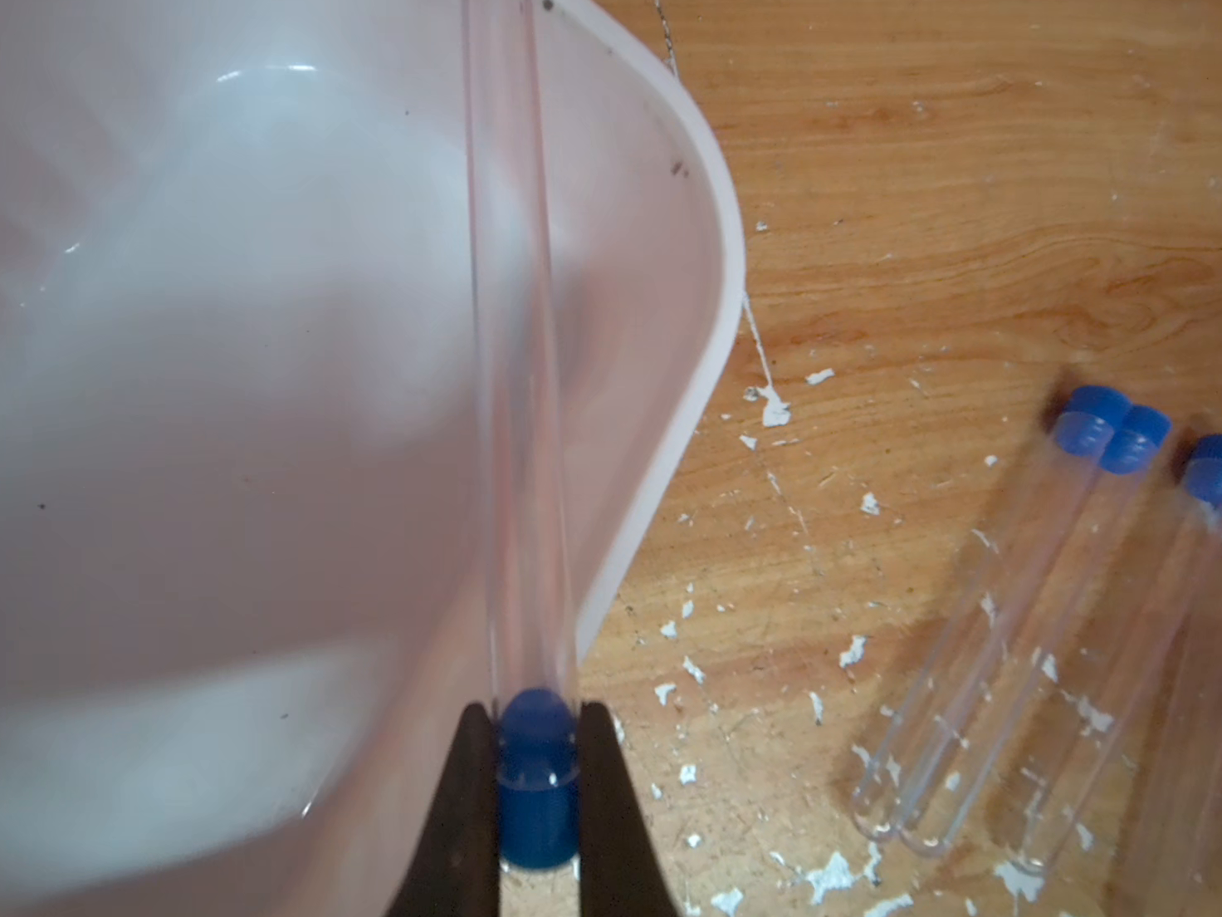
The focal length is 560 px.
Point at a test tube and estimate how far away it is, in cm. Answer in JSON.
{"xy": [1048, 491], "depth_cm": 19.7}
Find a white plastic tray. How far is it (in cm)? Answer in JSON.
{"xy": [114, 668], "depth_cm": 14.1}
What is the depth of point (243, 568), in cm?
14.9
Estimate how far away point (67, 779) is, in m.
0.136
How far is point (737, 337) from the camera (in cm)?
18.7
